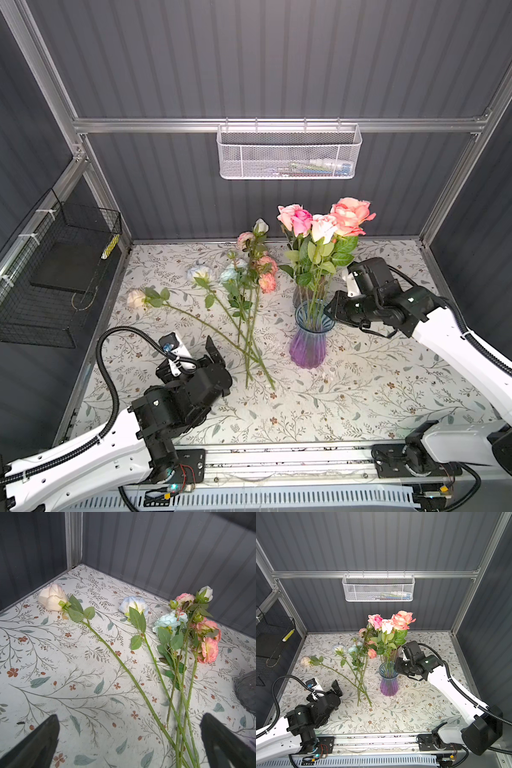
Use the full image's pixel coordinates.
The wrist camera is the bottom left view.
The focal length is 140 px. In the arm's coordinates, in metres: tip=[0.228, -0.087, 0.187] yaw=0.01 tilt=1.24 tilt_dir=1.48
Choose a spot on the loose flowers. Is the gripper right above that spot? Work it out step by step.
Loose flowers: pixel (179, 654)
Going straight down, the gripper lands at: (97, 759)
Gap right in the picture ≈ 0.176 m
Gap up in the picture ≈ 0.197 m
Picture right, in the arm's axes = (cos(yaw), sin(yaw)) = (cos(0.01), sin(0.01)) = (1.000, 0.010)
Picture up, in the arm's axes = (-sin(yaw), cos(yaw)) = (-0.010, 1.000)
Move = gap right × picture right + gap up × picture up = 0.176 × (1.000, 0.010) + 0.197 × (-0.010, 1.000) = (0.174, 0.199) m
New position = tip + move = (0.228, -0.087) + (0.174, 0.199) = (0.402, 0.112) m
Length of the move = √(0.174² + 0.199²) = 0.264 m
Lined up (within 0.02 m)? 0.264 ≥ 0.02, so no
